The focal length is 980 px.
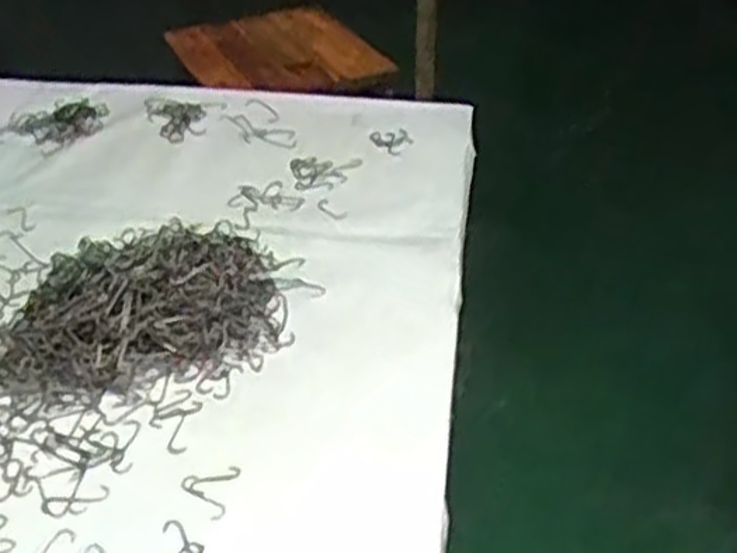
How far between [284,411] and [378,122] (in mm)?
352

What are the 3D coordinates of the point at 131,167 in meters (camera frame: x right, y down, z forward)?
(-0.207, -0.095, 0.858)

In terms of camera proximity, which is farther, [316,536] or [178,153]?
[178,153]

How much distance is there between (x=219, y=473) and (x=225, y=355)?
0.10m

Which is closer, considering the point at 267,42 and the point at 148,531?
the point at 148,531

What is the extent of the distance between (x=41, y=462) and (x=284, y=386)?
163mm

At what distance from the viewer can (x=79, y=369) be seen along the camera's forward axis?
660mm

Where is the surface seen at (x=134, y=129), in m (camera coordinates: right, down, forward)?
(-0.217, -0.136, 0.911)

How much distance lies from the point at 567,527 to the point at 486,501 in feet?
0.45

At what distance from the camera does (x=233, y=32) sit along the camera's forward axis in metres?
1.36

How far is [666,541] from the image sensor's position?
4.808 ft

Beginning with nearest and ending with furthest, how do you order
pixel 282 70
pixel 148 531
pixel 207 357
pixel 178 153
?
pixel 148 531, pixel 207 357, pixel 178 153, pixel 282 70

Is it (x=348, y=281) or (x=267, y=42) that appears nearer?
(x=348, y=281)

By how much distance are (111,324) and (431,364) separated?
0.22m

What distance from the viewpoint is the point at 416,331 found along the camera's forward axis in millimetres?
695

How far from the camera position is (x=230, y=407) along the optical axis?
2.144 ft

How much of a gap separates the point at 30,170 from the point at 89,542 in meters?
0.40

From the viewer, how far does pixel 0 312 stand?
0.72 m

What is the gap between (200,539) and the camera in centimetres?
56.9

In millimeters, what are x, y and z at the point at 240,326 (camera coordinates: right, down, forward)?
(-90, 35, 692)

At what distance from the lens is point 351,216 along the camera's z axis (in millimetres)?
803

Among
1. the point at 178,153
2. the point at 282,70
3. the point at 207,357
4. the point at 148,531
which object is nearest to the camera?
the point at 148,531

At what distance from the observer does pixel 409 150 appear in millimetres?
880
